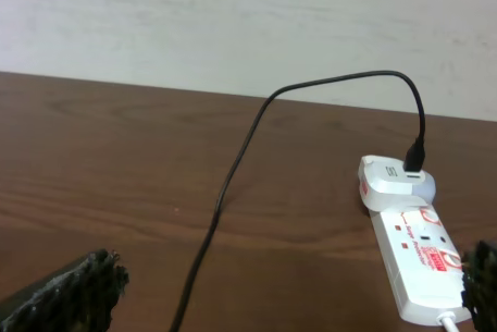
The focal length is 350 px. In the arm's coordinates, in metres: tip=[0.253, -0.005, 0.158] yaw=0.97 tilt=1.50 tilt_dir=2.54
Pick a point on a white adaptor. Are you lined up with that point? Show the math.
White adaptor: pixel (398, 191)
Going straight down, the gripper lands: below the image
Offset right in the image ≈ 0.114 m
Offset up in the image ≈ 0.205 m
Image right, in the arm's axes = (cos(yaw), sin(yaw)) = (cos(0.97), sin(0.97)) = (0.565, 0.825)
Image up, in the arm's axes = (-sin(yaw), cos(yaw)) = (-0.825, 0.565)
Move = offset right × image right + offset up × image up = 0.114 × (0.565, 0.825) + 0.205 × (-0.825, 0.565) = (-0.105, 0.210) m
Target = tip + move = (0.253, -0.005) + (-0.105, 0.210) = (0.148, 0.205) m
Distance to move = √((-0.105)² + 0.210²) = 0.235 m
Lined up (within 0.02 m)? 0.235 ≥ 0.02, so no
